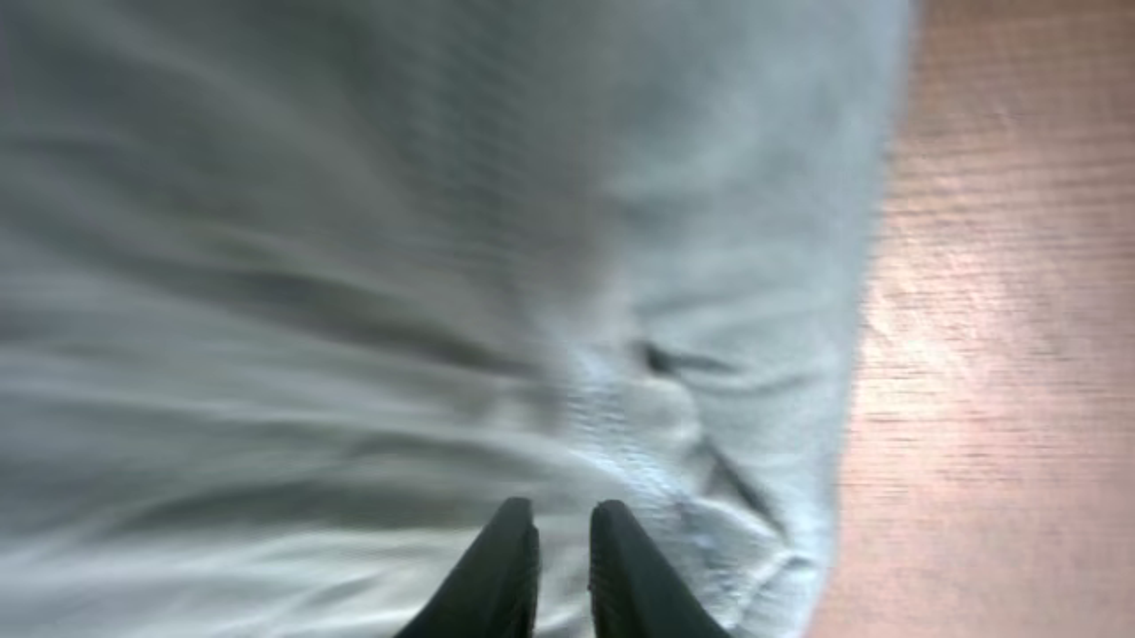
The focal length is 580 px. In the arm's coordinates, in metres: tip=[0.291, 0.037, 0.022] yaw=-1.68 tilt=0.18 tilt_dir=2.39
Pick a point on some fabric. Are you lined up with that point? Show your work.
Fabric: at (435, 245)
Where the gripper would land: (579, 395)
Error right in the picture ≈ -0.028 m
Error up in the picture ≈ 0.034 m
Picture right, in the arm's axes = (cos(yaw), sin(yaw)) = (cos(-1.68), sin(-1.68)) = (-0.109, -0.994)
Picture up, in the arm's axes = (-sin(yaw), cos(yaw)) = (0.994, -0.109)
Move = error right × picture right + error up × picture up = -0.028 × (-0.109, -0.994) + 0.034 × (0.994, -0.109) = (0.037, 0.024) m
Target = tip + move = (0.291, 0.037) + (0.037, 0.024) = (0.328, 0.061) m
Length of the move = √(0.037² + 0.024²) = 0.044 m
Lined up (within 0.02 m)? 0.044 ≥ 0.02, so no
